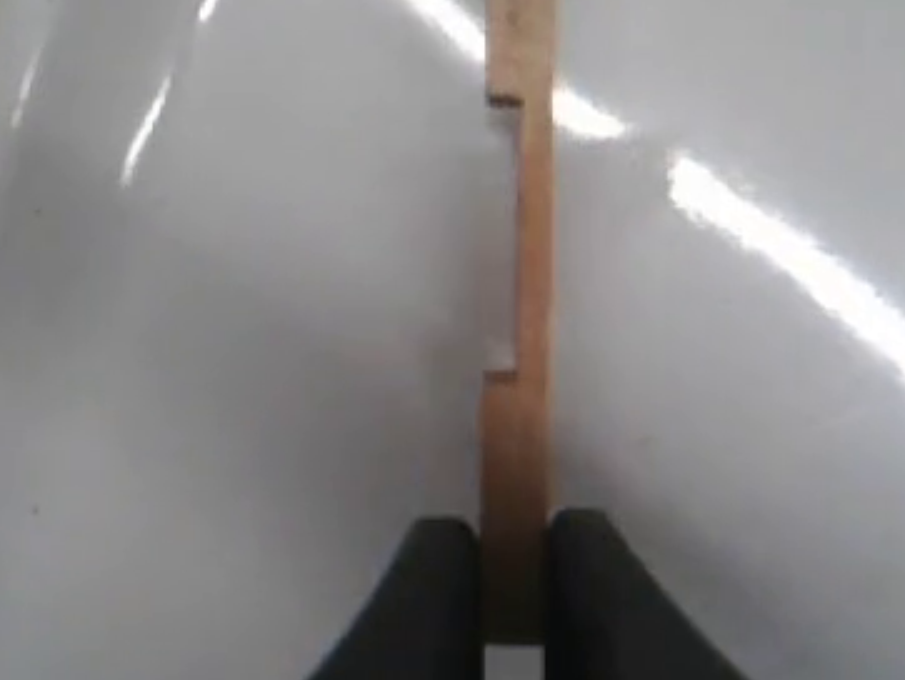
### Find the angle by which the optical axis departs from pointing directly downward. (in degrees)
About 5°

